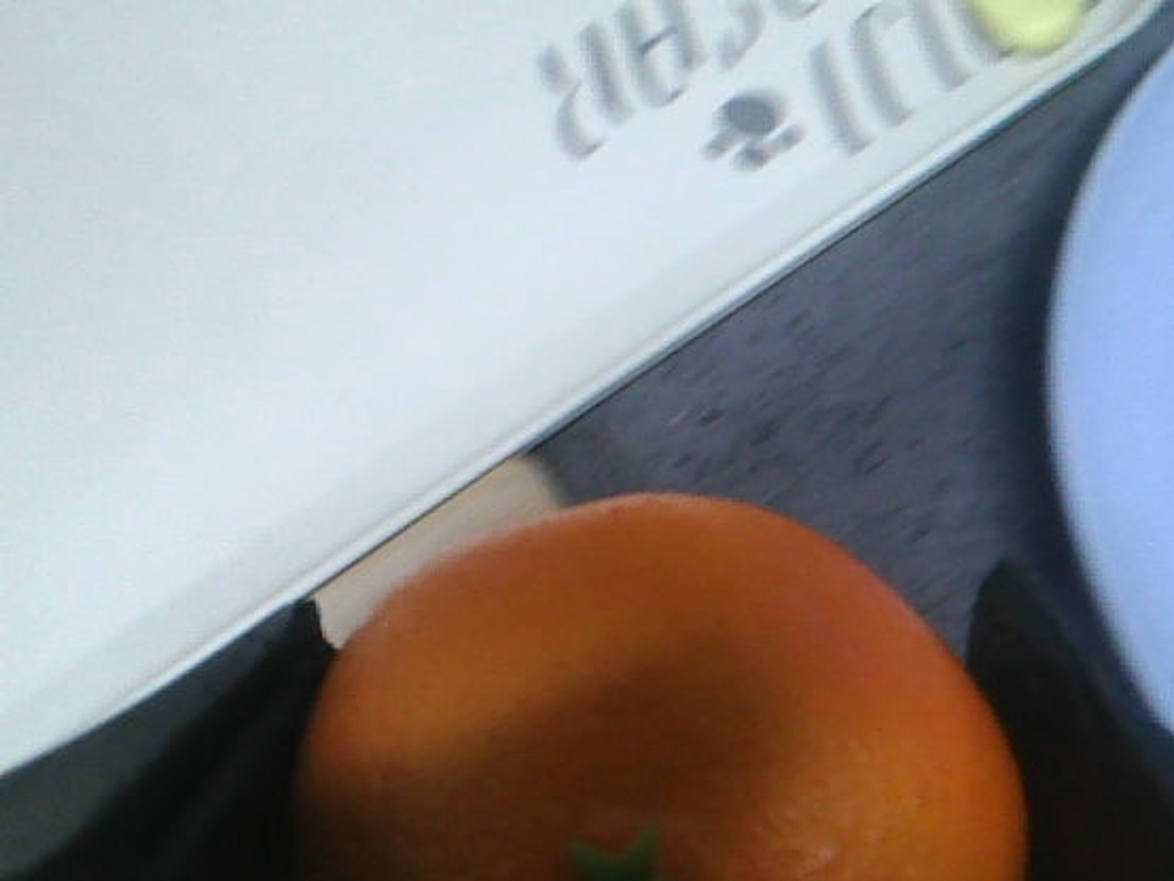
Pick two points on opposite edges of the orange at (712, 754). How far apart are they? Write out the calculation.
Actual size ≈ 6.3 cm
Opposite edges: (301, 754), (1009, 754)
Size in pixels = 1009 - 301 = 708 px
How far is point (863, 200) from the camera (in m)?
0.232
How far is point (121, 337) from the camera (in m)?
0.228
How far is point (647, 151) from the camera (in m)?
0.242
